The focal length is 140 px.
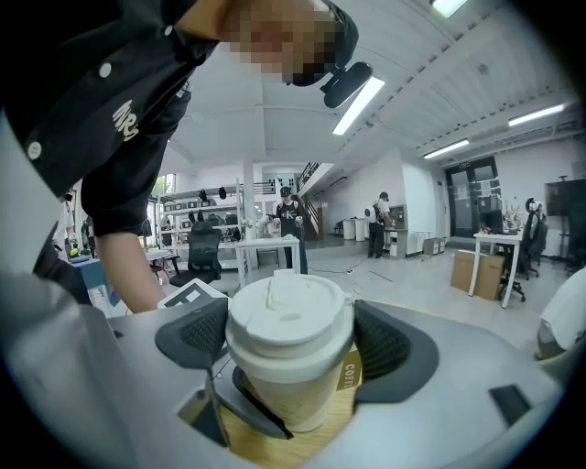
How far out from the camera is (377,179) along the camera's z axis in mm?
3500

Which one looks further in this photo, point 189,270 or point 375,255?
point 375,255

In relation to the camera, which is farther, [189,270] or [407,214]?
[407,214]

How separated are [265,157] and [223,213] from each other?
1.777 meters

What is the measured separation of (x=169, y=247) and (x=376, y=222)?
502.1 cm

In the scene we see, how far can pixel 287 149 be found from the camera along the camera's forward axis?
326.6 cm

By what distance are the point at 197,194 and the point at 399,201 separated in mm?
4854

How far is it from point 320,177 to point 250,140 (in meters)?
2.810

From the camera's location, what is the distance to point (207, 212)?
2.875 m

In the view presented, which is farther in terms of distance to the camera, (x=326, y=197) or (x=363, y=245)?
(x=326, y=197)

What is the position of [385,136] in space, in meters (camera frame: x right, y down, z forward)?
(2.130, -2.195, 2.410)

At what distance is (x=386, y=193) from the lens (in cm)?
308.4

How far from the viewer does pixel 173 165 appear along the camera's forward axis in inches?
109.52

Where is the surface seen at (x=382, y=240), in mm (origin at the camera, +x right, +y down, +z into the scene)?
(2292, 199, 3121)

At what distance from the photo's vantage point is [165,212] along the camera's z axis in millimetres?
2575

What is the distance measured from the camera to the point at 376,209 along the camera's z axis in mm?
3160

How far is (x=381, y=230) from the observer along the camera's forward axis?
122.77 inches
